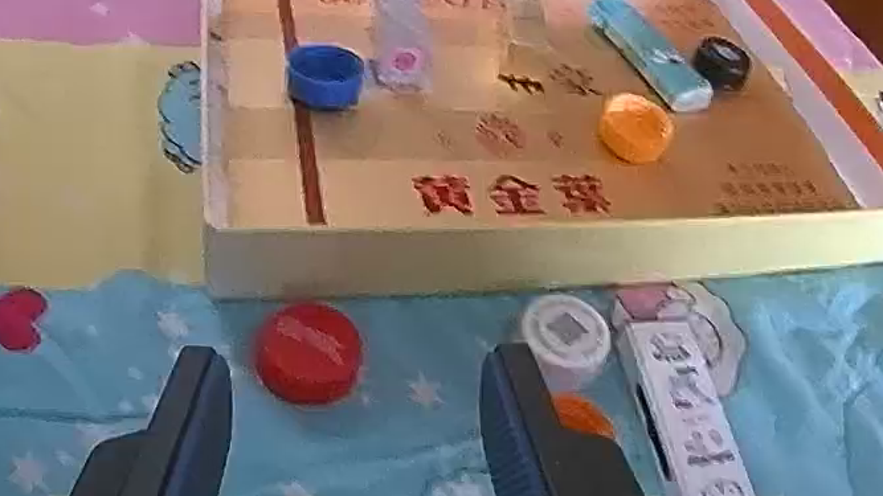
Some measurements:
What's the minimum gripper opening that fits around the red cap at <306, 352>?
30 mm
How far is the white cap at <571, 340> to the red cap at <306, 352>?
81 mm
